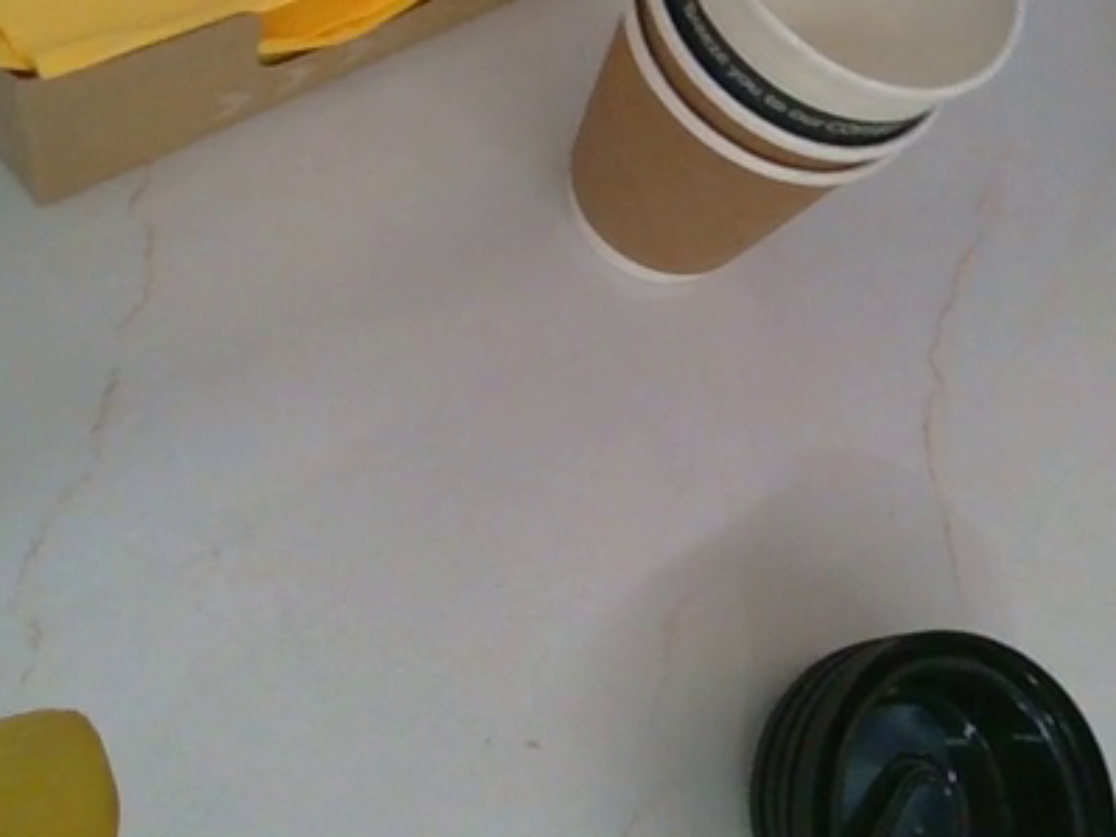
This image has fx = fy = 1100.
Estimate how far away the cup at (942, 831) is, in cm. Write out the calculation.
Physical size: about 9.0 cm
Edge pixels: (753, 831), (1114, 831)
Apparent size = 1114 - 753 = 361 px
Depth = focal length * physical size / apparent size = 1100 * 9.0 / 361 = 27.4 cm
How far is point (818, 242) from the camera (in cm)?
39.1
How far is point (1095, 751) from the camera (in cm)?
28.1
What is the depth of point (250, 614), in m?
0.278
